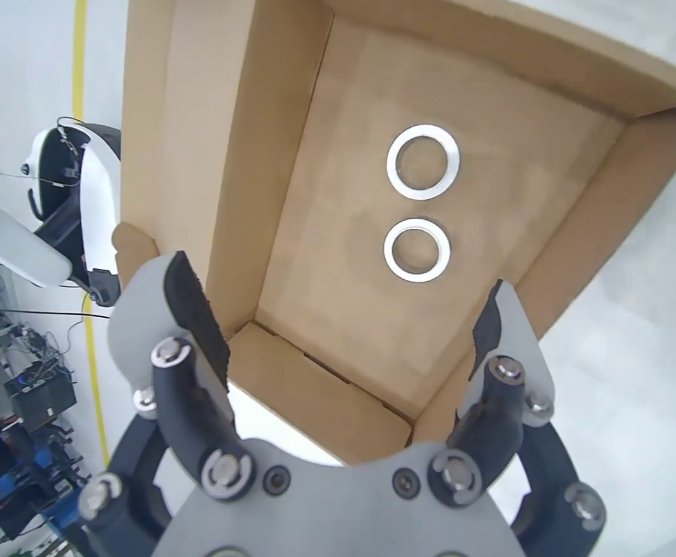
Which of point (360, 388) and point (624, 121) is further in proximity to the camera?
point (360, 388)

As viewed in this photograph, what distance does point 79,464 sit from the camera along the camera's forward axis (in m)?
3.62

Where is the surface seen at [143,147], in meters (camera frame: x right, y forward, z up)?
(-0.247, 0.373, 0.166)

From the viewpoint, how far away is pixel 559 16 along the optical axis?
6.14 inches

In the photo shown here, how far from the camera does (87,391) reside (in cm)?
257.3

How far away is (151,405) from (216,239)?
0.19 m

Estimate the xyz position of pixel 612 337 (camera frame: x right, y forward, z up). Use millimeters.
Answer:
(189, 200, -41)

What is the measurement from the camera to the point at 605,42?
108 millimetres

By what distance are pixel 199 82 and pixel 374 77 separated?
0.512 feet

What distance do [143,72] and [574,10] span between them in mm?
413

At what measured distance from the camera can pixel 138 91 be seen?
0.34 metres

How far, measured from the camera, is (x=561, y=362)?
0.721ft

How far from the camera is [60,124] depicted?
3.453 ft

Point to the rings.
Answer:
(417,250)

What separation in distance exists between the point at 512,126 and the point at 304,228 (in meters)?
0.18

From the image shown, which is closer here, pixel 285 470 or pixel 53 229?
pixel 285 470

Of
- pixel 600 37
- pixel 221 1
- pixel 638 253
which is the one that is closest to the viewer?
pixel 600 37

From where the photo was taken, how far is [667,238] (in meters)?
0.17
